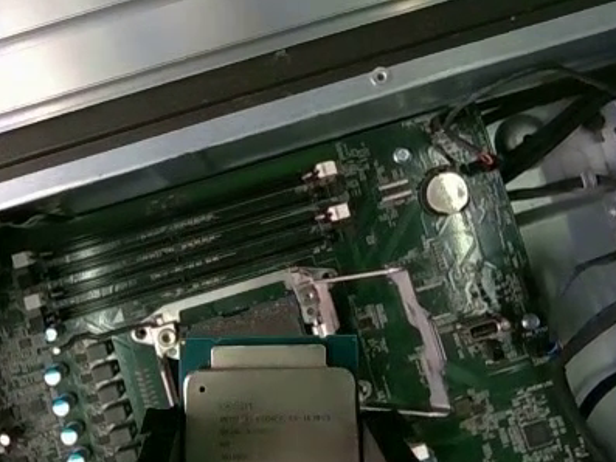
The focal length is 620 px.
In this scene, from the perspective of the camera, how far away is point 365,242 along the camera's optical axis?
1.001 feet

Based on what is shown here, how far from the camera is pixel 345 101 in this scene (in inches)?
6.07

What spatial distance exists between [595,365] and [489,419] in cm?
6.3

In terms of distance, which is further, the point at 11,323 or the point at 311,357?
the point at 11,323

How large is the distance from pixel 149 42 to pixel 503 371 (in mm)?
245

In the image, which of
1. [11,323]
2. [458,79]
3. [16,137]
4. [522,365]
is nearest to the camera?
[16,137]

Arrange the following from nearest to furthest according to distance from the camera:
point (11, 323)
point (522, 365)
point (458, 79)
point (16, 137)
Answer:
point (16, 137) → point (458, 79) → point (11, 323) → point (522, 365)

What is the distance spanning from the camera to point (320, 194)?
297mm

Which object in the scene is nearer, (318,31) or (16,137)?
(16,137)

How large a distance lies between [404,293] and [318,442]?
0.16m

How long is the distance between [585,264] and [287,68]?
0.24 metres

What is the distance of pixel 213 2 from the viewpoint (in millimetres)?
321

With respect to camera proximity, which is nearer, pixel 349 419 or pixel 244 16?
pixel 349 419

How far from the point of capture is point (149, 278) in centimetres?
29.3

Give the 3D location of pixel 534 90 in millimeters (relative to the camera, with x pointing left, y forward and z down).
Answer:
(-116, 328, -73)

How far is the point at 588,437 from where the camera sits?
31.0 centimetres

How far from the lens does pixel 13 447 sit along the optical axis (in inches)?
11.31

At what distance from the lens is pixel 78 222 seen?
29.0cm

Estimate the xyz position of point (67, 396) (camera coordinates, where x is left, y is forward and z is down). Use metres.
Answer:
(0.116, 0.288, 0.080)

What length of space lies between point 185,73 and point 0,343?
16.5 cm

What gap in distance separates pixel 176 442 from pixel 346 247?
0.582 feet

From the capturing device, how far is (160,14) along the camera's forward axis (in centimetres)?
31.9

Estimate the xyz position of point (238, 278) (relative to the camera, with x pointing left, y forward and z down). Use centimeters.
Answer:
(3.4, 29.7, 2.3)
